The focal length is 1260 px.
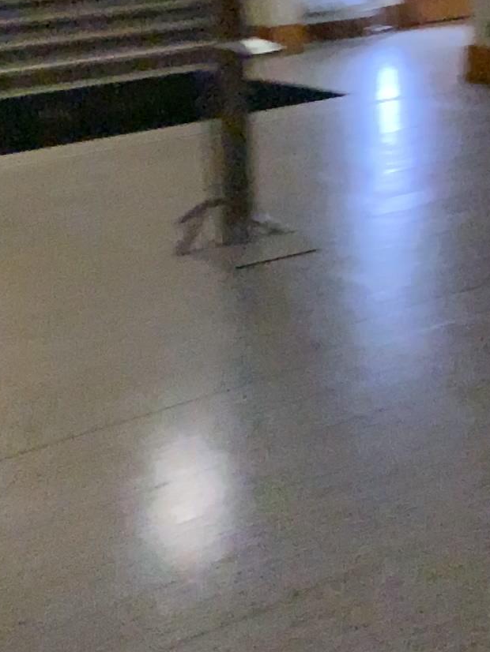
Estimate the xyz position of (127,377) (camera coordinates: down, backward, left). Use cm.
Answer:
(15, -382, 35)

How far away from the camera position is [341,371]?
3.77m

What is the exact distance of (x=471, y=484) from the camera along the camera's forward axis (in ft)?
10.0

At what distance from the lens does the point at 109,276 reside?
4.78m

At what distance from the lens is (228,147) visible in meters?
4.95

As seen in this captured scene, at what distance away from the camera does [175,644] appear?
2484mm

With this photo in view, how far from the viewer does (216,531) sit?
290cm

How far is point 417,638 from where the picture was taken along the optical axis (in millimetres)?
2461

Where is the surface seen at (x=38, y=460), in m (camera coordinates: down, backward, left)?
(0.35, -3.30, 0.53)

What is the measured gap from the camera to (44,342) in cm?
415

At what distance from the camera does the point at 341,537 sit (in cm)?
285
